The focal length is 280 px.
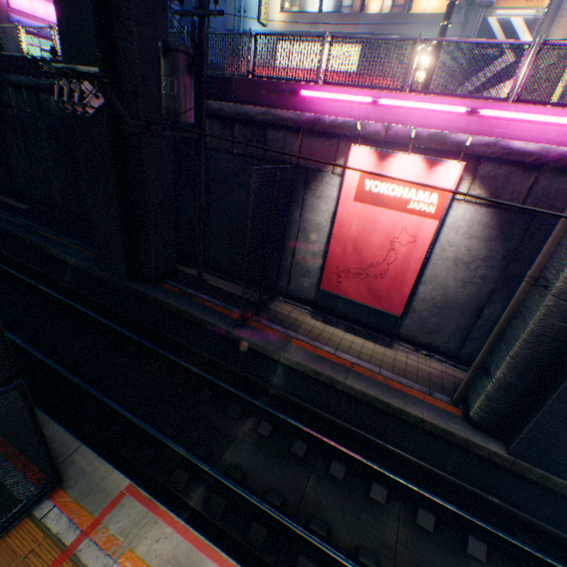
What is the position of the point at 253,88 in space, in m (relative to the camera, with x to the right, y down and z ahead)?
(-0.94, -6.21, 9.01)

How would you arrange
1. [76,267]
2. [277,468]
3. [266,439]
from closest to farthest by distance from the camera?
[277,468]
[266,439]
[76,267]

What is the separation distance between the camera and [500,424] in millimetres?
6738

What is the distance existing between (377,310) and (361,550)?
6129 mm

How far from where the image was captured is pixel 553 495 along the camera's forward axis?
250 inches

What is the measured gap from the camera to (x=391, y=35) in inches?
678

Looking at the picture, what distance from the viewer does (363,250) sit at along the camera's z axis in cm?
834

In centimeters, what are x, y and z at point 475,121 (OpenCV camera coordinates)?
(471, -397, 697)

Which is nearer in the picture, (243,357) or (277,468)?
(277,468)

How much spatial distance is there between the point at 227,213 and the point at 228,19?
19.7 meters

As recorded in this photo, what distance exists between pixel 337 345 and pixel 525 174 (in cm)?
651

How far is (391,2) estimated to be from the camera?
1742 centimetres

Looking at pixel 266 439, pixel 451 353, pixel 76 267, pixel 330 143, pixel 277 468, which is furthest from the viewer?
pixel 76 267

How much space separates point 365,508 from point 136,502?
184 inches

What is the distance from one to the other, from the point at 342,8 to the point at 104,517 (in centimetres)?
2678

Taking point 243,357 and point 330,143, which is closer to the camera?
point 330,143

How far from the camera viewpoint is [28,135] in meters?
14.5

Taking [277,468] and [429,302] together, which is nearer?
[277,468]

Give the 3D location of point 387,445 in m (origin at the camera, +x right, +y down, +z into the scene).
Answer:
(2.70, 4.20, 7.36)

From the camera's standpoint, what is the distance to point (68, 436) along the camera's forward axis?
5496mm

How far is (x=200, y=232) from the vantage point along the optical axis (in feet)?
32.3

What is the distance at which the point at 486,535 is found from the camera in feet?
19.6

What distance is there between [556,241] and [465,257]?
241 cm
